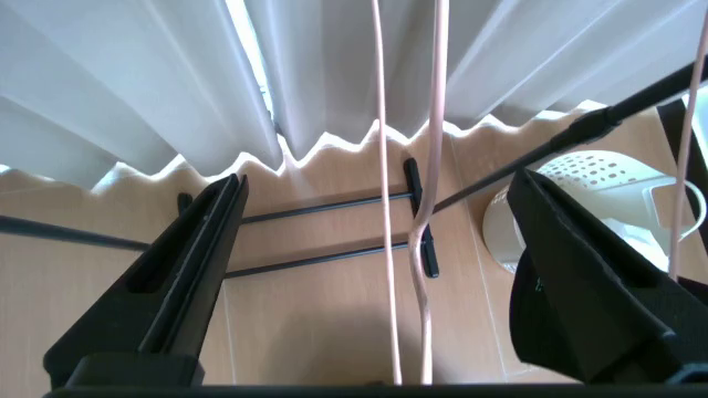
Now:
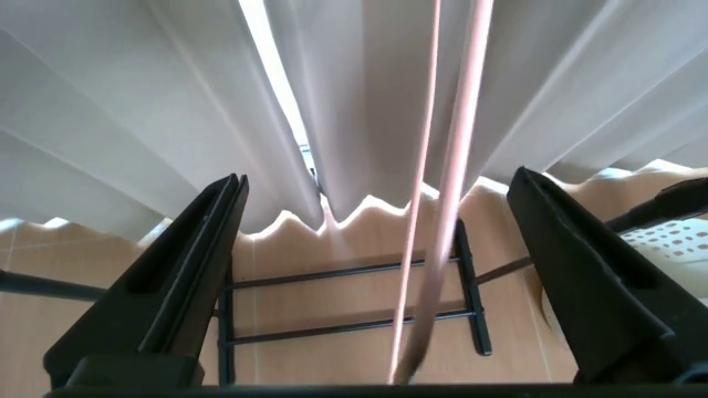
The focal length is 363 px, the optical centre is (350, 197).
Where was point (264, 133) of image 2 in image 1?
[224, 71]
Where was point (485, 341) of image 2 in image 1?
[433, 265]
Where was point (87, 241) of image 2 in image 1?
[32, 190]
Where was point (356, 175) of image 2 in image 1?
[315, 116]
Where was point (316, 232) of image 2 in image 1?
[276, 172]
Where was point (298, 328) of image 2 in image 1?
[263, 264]
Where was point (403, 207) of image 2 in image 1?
[358, 143]
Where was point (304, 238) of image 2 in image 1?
[265, 178]
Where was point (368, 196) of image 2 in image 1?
[325, 133]
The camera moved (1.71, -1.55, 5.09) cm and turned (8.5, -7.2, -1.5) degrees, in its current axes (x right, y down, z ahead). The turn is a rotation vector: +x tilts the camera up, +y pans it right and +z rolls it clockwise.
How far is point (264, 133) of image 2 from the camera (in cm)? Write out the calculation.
Match in image 1: (224, 71)
Lens distortion: small
With the camera's turn undone = (224, 71) rotated by (-8.5, 7.2, 1.5) degrees = (279, 130)
Shift in x = 279 − 264 = 15 px
Pixels from centre = 279 − 350 = -71 px
Depth = (focal length × move right − pixels from centre × move ahead) / shift = (363 × 1.71 − (-71) × 5.09) / 15 = (620.73 − (-361.39)) / 15 = 982.12 / 15 = 65.5 cm
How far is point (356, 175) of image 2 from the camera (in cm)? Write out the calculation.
Match in image 1: (315, 116)
Lens distortion: small
With the camera's turn undone = (315, 116) rotated by (-8.5, 7.2, 1.5) degrees = (362, 171)
Shift in x = 362 − 356 = 6 px, too small to triangulate
Depth ≈ 92.8 cm
